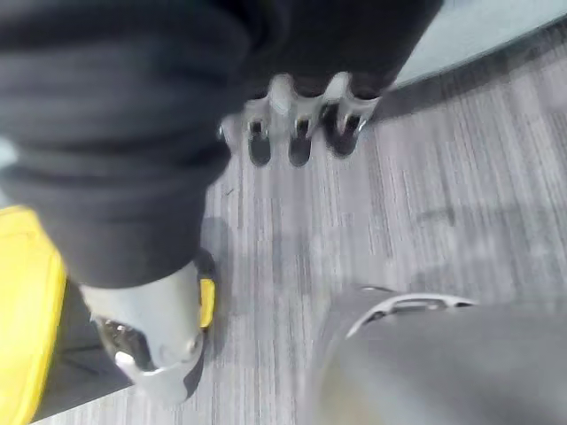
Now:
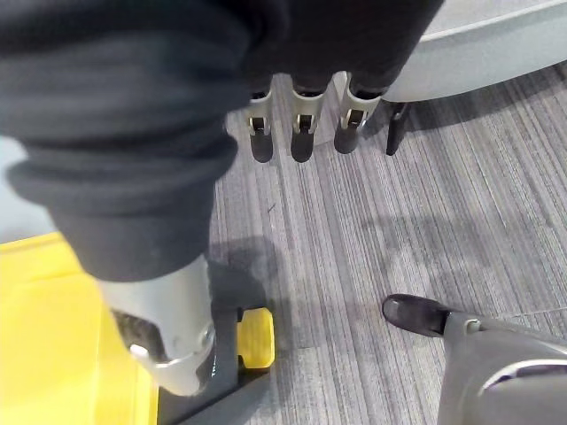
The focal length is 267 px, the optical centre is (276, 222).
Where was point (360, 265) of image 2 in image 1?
[290, 247]
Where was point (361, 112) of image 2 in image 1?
on the gripper
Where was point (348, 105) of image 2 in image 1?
on the gripper
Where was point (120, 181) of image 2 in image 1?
on the gripper
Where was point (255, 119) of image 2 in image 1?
on the gripper
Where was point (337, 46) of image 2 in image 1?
on the gripper
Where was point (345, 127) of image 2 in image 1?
on the gripper
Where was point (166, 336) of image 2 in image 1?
on the gripper
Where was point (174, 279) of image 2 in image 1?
on the gripper
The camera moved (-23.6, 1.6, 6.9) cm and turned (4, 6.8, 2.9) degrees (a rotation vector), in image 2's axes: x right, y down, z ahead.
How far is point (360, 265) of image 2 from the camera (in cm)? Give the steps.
Match in image 1: (290, 247)
Lens distortion: small
Corrected for the turn = (290, 247) rotated by (-4, -6.8, -2.9) degrees = (260, 266)
Parallax in x = 260 - 360 = -100 px
Pixels from centre = 260 - 276 = -16 px
Depth = (focal length × move right - pixels from centre × move ahead) / parallax = (267 × (-23.6) - (-16) × 6.9) / (-100) = (-6301.2 - (-110.4)) / (-100) = -6190.8 / (-100) = 61.9 cm
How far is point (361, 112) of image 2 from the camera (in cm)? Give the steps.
Match in image 1: it moves with the camera, so can't triangulate
Depth ≈ 12.7 cm
